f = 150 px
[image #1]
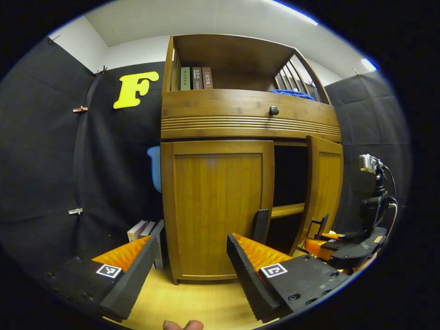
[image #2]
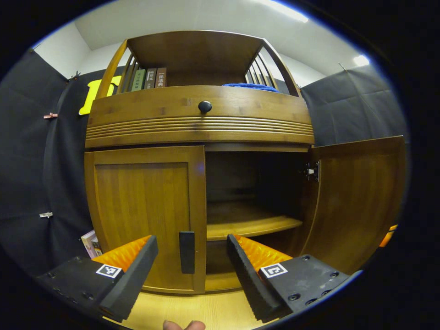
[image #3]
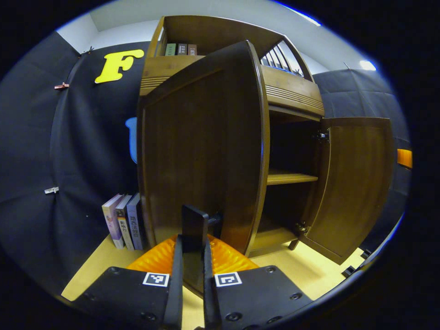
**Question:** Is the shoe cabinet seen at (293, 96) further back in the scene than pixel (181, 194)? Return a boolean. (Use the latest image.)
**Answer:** True

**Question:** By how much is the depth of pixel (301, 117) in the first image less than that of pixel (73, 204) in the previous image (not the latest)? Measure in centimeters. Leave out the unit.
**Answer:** 14.2

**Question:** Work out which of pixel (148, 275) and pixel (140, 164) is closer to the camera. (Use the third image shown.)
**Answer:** pixel (148, 275)

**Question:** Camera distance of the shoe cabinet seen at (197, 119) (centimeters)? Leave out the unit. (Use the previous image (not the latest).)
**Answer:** 28.6

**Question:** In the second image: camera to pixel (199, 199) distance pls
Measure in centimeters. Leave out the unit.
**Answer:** 28.5

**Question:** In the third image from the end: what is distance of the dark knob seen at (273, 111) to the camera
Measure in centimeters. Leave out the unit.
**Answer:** 33.9

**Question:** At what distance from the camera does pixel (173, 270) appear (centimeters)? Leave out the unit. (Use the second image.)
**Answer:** 27.5

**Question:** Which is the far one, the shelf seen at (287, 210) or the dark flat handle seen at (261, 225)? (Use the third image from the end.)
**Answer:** shelf

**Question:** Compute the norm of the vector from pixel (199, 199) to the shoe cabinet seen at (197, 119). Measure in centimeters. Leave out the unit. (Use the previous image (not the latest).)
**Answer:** 18.6

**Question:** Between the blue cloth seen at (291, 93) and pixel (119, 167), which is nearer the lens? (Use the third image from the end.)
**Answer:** blue cloth seen at (291, 93)

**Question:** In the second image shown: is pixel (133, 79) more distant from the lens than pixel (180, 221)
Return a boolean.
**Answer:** True

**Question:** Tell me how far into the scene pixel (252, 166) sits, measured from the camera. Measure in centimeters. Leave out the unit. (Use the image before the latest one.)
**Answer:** 67.0

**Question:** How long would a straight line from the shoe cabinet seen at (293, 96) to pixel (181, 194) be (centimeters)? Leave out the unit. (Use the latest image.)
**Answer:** 42.8

